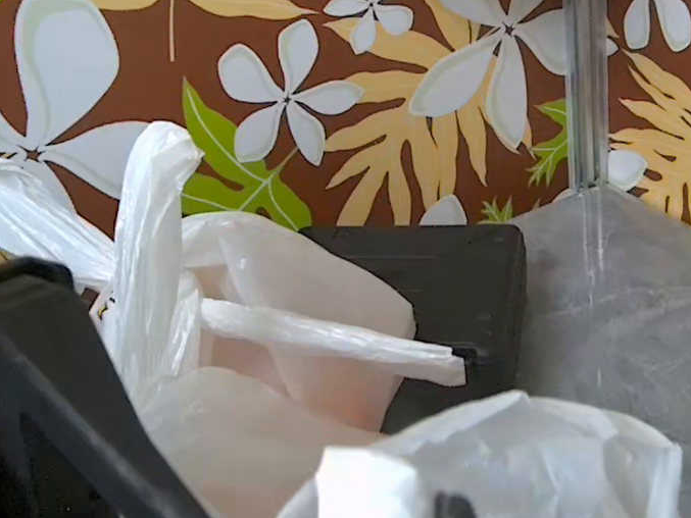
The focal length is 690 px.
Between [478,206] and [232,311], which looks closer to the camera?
[232,311]

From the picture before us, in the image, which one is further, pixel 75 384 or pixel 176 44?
pixel 176 44

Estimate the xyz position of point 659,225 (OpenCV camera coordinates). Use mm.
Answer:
(342, -33, 714)

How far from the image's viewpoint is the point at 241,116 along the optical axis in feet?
2.27

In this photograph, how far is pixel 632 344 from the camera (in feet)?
1.87

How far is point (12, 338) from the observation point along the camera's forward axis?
0.486 feet

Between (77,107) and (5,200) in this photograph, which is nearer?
(5,200)

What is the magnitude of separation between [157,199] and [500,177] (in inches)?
22.08

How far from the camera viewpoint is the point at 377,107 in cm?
73.8

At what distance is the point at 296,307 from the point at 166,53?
31.5 centimetres

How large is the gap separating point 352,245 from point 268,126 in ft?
0.49

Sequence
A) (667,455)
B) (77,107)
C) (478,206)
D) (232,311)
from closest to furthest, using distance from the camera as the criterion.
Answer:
(667,455), (232,311), (77,107), (478,206)

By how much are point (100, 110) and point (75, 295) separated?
52.5cm

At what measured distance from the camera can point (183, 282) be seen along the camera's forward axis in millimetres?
436

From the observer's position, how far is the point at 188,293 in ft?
1.43

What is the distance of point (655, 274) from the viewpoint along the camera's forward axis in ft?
2.11

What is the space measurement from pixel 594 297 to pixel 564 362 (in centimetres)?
9.4

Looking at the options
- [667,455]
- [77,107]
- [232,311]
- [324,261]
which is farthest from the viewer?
[77,107]

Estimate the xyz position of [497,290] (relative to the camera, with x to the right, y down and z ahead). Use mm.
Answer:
(126, 22, 557)

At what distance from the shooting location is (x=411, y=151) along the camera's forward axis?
77.5cm

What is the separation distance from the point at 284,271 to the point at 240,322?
44 millimetres

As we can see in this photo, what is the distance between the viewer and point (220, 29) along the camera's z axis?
64.9 centimetres

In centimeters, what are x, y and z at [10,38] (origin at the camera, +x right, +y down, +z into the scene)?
(-27.9, -17.7, 59.6)
